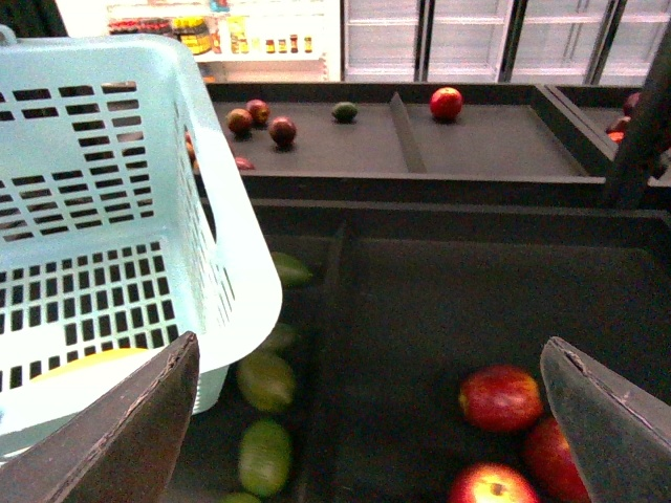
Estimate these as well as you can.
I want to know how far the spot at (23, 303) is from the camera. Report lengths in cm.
38.2

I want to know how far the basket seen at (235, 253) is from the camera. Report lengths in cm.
21.1

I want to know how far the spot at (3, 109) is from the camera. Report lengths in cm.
31.5

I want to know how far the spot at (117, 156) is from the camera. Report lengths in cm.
37.5

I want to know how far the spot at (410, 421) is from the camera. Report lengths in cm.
50.0

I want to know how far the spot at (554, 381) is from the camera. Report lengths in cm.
9.5

